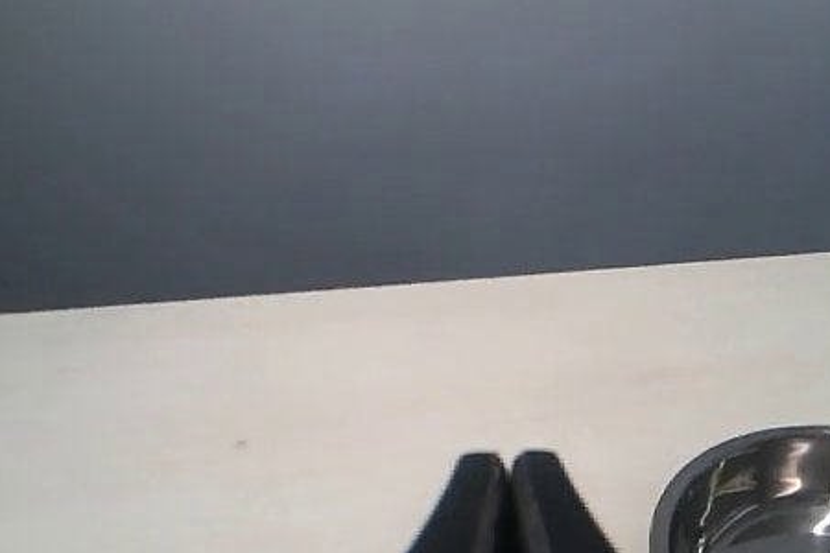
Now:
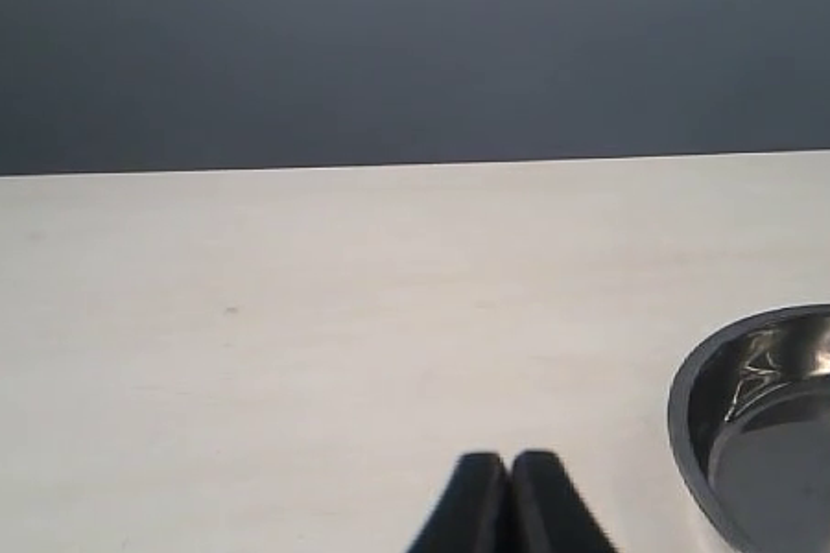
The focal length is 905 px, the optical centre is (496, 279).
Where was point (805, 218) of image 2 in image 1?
[777, 326]
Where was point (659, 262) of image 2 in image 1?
[642, 379]
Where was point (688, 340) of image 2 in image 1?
[670, 465]
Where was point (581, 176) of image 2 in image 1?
[567, 290]
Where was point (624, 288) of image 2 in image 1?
[610, 407]
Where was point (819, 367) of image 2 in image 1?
[791, 486]
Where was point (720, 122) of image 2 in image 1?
[698, 216]
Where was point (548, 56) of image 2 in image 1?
[532, 163]
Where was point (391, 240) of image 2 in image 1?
[390, 366]
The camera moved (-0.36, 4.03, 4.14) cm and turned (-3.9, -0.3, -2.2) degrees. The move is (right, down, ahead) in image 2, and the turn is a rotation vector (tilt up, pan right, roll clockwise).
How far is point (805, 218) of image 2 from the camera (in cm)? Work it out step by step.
In image 1: (777, 326)
Lens distortion: small
Without the rotation = (777, 326) rotated by (3.9, 0.3, 2.2) degrees = (781, 275)
Parallax in y = 275 - 218 = 57 px
Pixels from centre = 275 - 279 = -4 px
Depth = (focal length * move down - pixels from centre * move ahead) / parallax = (905 * 4.03 - (-4) * 4.14) / 57 = (3647.15 - (-16.56)) / 57 = 3663.71 / 57 = 64.3 cm
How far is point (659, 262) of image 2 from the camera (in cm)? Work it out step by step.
In image 1: (642, 379)
Lens distortion: small
Without the rotation = (642, 379) rotated by (3.9, 0.3, 2.2) degrees = (643, 323)
Parallax in y = 323 - 262 = 61 px
Pixels from centre = 323 - 279 = 44 px
Depth = (focal length * move down - pixels from centre * move ahead) / parallax = (905 * 4.03 - 44 * 4.14) / 61 = (3647.15 - 182.16) / 61 = 3464.99 / 61 = 56.8 cm
